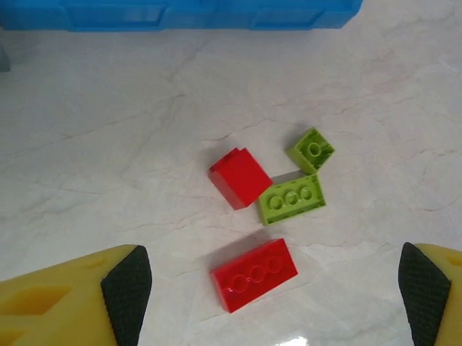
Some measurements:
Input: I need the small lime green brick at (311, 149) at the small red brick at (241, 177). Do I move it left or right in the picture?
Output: Left.
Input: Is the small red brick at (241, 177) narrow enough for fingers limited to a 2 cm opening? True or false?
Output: False.
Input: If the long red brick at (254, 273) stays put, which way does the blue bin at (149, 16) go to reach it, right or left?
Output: Right.
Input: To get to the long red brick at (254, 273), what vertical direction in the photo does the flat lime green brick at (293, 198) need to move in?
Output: Down.
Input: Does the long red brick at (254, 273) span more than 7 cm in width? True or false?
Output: False.
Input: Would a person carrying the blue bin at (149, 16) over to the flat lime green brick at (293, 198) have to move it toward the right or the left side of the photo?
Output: Right.
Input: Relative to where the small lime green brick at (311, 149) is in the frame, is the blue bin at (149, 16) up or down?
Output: Up.
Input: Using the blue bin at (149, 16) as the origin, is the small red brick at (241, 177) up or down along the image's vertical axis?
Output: Down.
